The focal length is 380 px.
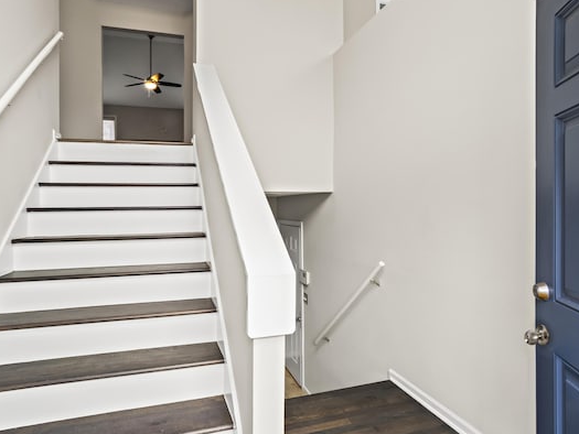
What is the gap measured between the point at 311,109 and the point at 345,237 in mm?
1142

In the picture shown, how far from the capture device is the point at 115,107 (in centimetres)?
855

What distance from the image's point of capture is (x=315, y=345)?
12.4 feet

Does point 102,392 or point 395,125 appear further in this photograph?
point 395,125

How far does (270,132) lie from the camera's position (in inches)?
126

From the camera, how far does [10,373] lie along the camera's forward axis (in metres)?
1.47

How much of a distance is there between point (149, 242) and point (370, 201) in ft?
4.96

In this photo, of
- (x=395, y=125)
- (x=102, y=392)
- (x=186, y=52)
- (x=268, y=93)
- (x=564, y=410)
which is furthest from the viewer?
(x=186, y=52)

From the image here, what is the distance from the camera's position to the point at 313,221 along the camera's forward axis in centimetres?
379

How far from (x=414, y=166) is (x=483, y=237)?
0.62m

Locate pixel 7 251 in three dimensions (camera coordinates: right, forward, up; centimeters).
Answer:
(-146, 190, -18)

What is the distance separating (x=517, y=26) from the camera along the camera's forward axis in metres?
1.58

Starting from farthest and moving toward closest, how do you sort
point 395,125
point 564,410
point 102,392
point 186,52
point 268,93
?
point 186,52 > point 268,93 > point 395,125 > point 102,392 > point 564,410

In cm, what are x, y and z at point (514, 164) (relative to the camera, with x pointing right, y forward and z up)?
(92, 159, 22)

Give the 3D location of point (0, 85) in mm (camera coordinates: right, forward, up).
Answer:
(-1451, 1828, 662)

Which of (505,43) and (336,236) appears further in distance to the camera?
(336,236)

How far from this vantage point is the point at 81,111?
4.31 metres

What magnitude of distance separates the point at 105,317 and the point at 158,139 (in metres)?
7.98

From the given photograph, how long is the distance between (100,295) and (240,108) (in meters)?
1.88

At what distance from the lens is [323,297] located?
3608 mm

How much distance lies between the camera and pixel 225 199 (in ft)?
5.18

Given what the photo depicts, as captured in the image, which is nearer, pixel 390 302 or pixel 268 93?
pixel 390 302

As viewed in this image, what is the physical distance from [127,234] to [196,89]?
1157 millimetres
